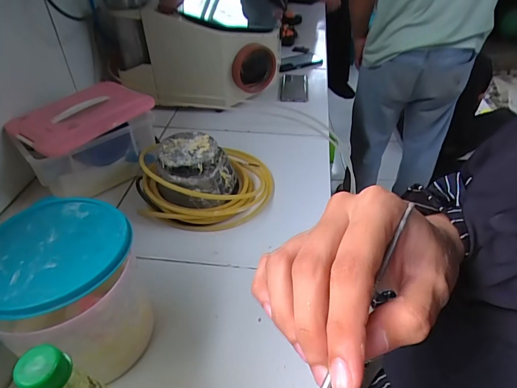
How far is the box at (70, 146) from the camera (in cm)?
71.1
